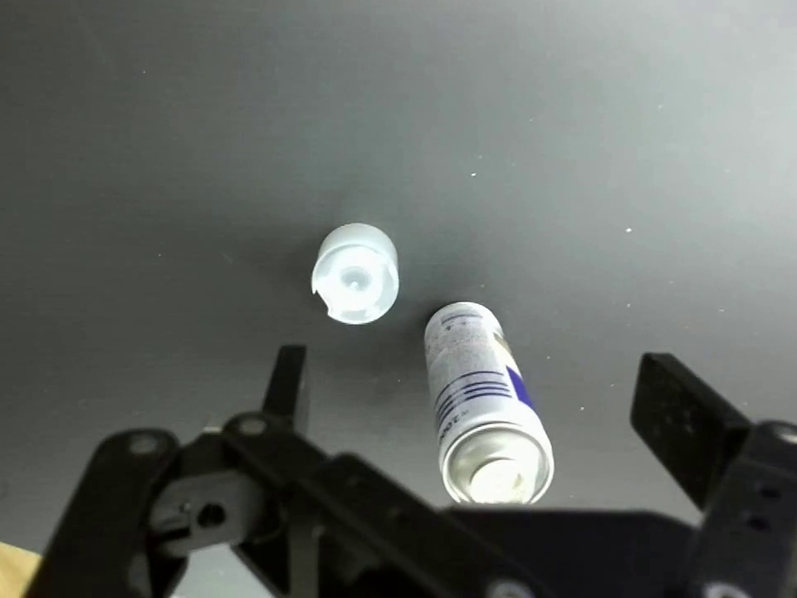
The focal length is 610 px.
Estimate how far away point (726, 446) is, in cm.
12.3
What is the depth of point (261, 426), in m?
0.11
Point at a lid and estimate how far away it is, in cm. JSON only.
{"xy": [355, 268], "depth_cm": 41.1}
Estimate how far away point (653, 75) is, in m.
0.41
